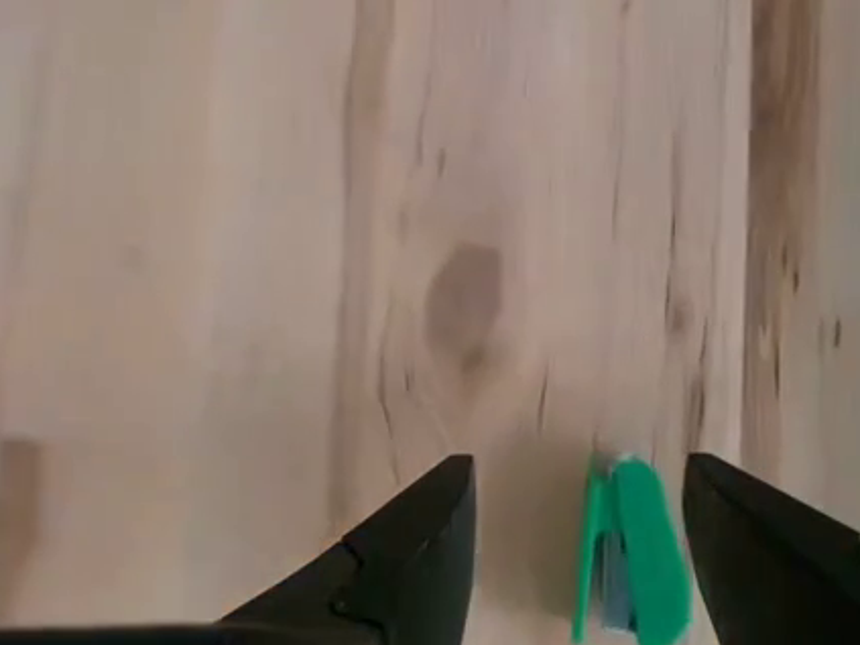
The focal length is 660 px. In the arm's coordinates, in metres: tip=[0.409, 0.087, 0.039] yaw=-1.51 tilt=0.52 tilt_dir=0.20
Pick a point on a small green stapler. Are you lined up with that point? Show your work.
Small green stapler: at (631, 580)
Spot straight below the gripper: (588, 477)
Offset right in the picture: about 0.009 m
Offset up in the picture: about -0.021 m
Picture right, in the arm's axes = (cos(yaw), sin(yaw)) = (cos(-1.51), sin(-1.51)) = (0.061, -0.998)
Picture up, in the arm's axes = (-sin(yaw), cos(yaw)) = (0.998, 0.061)
Move = offset right * picture right + offset up * picture up = 0.009 * (0.061, -0.998) + (-0.021) * (0.998, 0.061) = (-0.020, -0.010) m
New position = tip + move = (0.409, 0.087) + (-0.020, -0.010) = (0.389, 0.077) m
Length of the move = sqrt((-0.020)^2 + (-0.010)^2) = 0.022 m
Lined up (within 0.02 m)? 0.022 >= 0.02, so no
